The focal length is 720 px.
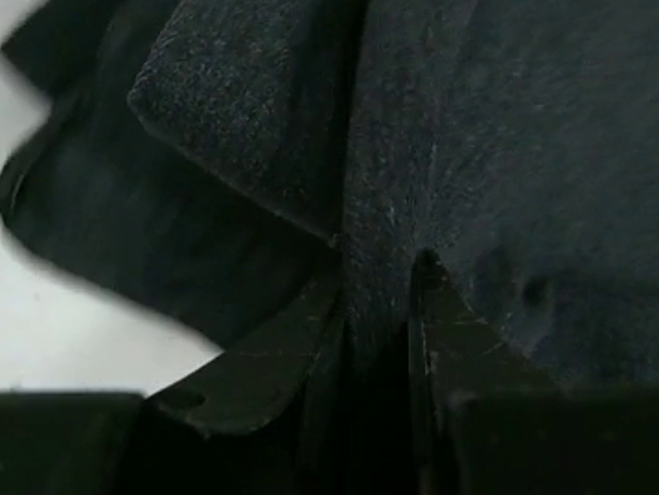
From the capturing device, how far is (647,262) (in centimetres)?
26.0

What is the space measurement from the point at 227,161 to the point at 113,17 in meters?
0.148

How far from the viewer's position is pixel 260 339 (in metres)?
0.098

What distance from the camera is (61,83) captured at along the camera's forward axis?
31.2cm

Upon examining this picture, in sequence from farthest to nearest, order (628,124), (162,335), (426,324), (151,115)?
(162,335), (628,124), (151,115), (426,324)

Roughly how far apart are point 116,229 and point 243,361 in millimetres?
221

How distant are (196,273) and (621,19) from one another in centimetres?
18.7

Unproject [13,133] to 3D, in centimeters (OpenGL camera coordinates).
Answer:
(-13.8, 5.1, -32.9)

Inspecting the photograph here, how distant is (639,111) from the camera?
9.32 inches

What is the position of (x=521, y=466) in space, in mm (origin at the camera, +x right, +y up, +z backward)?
(8, -10, -32)

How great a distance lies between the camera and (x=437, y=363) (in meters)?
0.086

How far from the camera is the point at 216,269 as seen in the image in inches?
11.64

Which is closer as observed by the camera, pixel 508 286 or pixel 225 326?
pixel 508 286

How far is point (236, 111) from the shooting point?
18.9 centimetres

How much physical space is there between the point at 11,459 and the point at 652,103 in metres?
0.248

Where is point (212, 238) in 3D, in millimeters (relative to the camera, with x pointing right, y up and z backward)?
(-45, 4, -292)

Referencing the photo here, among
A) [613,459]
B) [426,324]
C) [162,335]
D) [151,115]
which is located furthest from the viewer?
[162,335]

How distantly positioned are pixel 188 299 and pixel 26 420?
10.62 inches

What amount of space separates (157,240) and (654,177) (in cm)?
19.2

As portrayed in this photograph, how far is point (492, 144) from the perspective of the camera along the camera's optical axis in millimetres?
209

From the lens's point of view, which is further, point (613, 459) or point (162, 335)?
point (162, 335)

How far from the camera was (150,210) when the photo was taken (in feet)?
0.966

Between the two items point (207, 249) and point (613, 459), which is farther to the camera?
point (207, 249)
